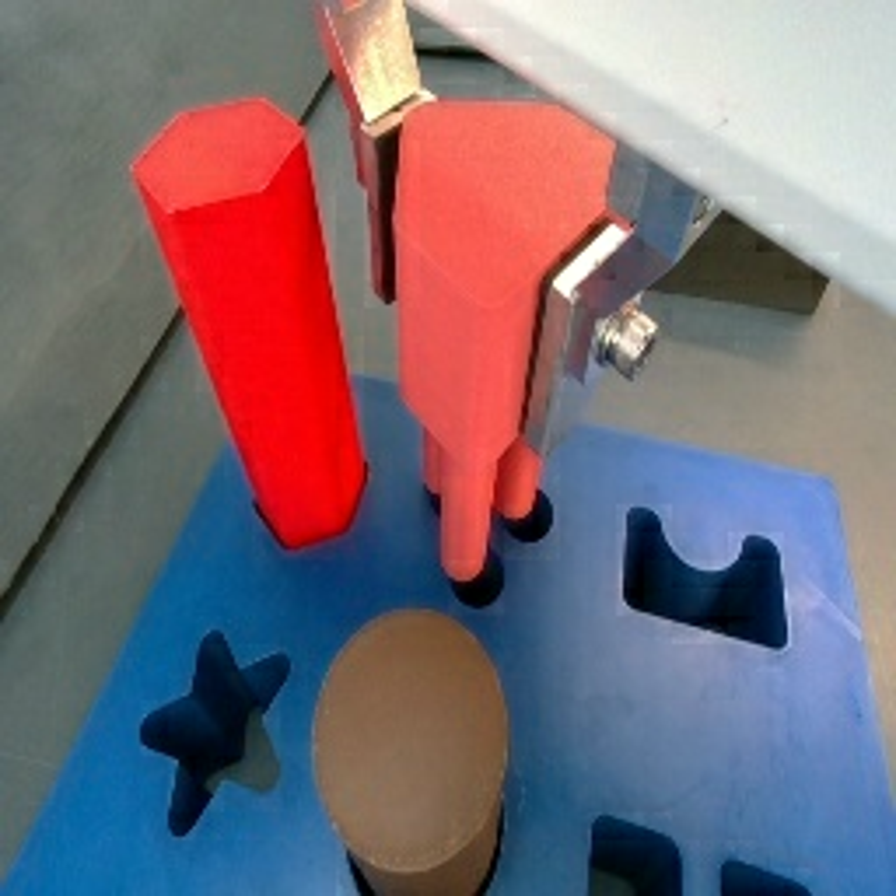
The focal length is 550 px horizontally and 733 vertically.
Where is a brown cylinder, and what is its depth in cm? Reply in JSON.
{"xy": [411, 715], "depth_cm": 11.4}
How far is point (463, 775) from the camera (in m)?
0.108
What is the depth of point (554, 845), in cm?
14.6
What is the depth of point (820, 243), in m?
0.064
